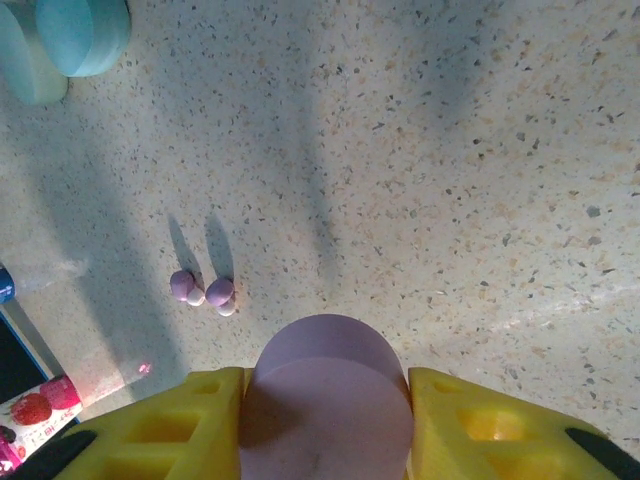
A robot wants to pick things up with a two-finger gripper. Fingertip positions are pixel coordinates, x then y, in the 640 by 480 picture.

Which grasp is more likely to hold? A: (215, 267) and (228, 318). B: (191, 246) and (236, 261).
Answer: A

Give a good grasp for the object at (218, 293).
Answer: [[205, 282], [247, 307]]

